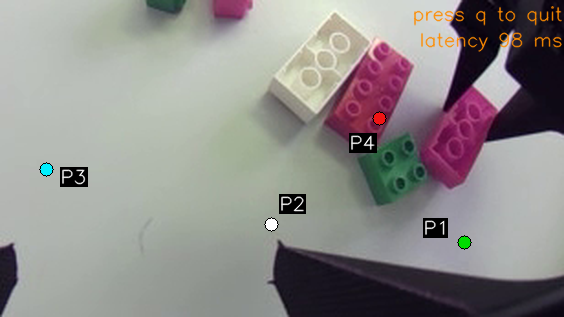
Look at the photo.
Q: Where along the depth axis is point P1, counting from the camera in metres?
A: Approx. 0.262 m
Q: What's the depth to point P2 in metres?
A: Approx. 0.233 m
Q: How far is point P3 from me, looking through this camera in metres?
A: Approx. 0.208 m
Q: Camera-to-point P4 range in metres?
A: Approx. 0.242 m
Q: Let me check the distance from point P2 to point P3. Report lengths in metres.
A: Approx. 0.132 m
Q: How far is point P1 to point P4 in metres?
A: Approx. 0.106 m
